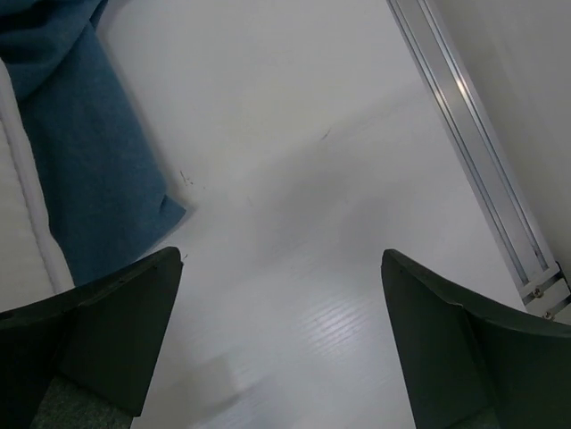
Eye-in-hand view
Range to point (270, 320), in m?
It's about 0.284 m away.
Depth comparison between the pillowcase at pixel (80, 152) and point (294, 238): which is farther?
It's point (294, 238).
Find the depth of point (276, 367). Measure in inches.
Around 11.2 in.
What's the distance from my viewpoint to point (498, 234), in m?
Its depth is about 0.358 m.
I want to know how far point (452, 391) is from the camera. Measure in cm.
Roughly 8.4 cm.
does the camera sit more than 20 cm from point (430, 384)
no
